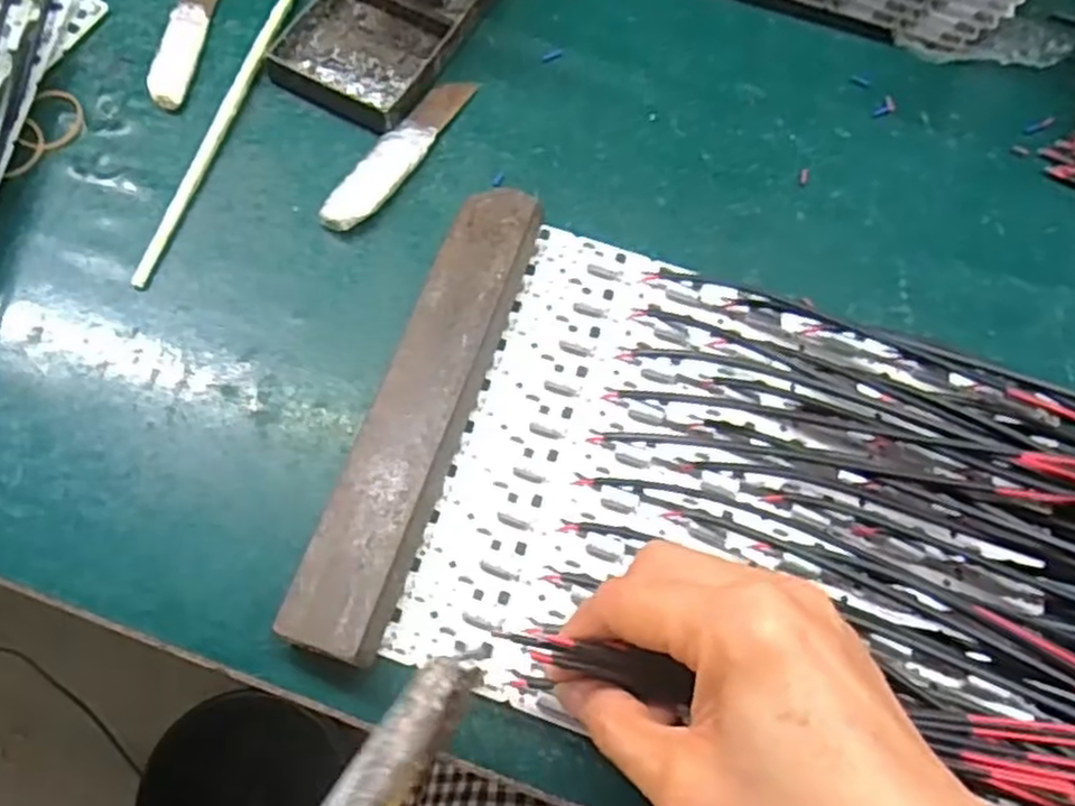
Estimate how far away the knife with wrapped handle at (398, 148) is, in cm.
36.7
